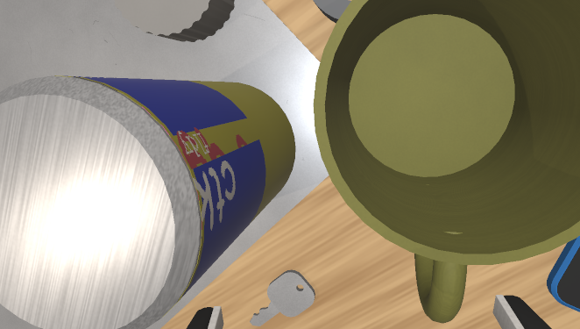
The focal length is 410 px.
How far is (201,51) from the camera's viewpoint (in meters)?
0.209

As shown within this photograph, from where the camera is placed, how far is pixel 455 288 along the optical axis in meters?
0.118

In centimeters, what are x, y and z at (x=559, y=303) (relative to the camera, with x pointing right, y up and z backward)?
(13.4, -6.9, -19.6)

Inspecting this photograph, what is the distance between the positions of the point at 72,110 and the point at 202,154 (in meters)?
0.030

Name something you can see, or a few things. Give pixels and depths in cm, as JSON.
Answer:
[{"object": "can", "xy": [111, 194], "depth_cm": 9.3}, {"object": "key", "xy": [286, 297], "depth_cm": 22.3}, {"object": "mug", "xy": [487, 105], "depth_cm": 18.1}]

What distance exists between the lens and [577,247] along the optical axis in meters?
0.182

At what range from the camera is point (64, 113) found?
0.091m

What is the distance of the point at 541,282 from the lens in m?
0.196

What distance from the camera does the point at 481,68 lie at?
0.179m

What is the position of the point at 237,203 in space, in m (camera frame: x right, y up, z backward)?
(-0.015, -0.012, -0.120)

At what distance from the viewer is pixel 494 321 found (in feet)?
0.671

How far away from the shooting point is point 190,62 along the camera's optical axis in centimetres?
21.1
